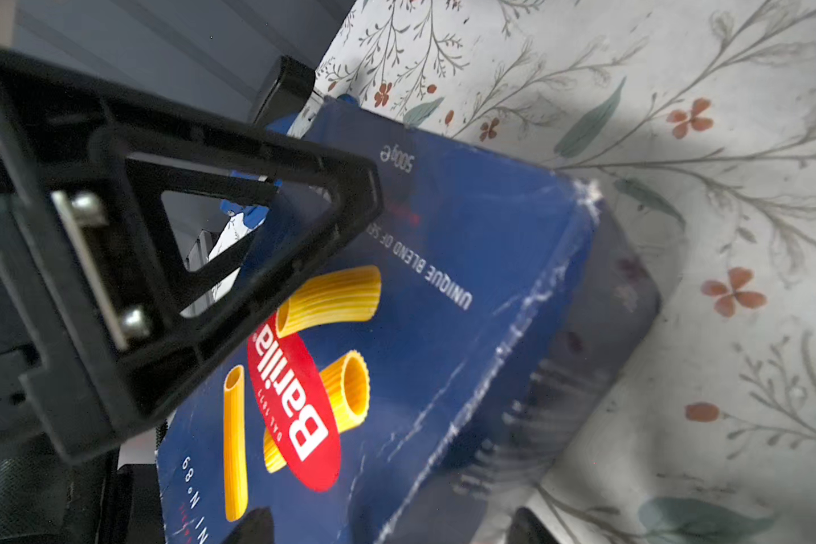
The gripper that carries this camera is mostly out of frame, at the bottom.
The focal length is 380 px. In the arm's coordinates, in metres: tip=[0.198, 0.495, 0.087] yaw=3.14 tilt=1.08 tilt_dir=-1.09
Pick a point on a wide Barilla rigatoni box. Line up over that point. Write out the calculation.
Wide Barilla rigatoni box: at (388, 414)
Going straight down, the gripper lands at: (385, 528)
Gap right in the picture ≈ 0.003 m
Gap up in the picture ≈ 0.025 m
Picture right, in the arm's axes = (cos(yaw), sin(yaw)) = (cos(3.14), sin(3.14)) = (-1.000, 0.002)
Picture up, in the arm's axes = (-sin(yaw), cos(yaw)) = (-0.002, -1.000)
Move = gap right · picture right + gap up · picture up = 0.003 · (-1.000, 0.002) + 0.025 · (-0.002, -1.000) = (-0.003, -0.025) m
Goal = tip + move = (0.198, 0.495) + (-0.003, -0.025) = (0.195, 0.470) m
Distance to move = √((-0.003)² + (-0.025)²) = 0.025 m
Lined up to begin with (within 0.02 m)? 0.025 ≥ 0.02, so no
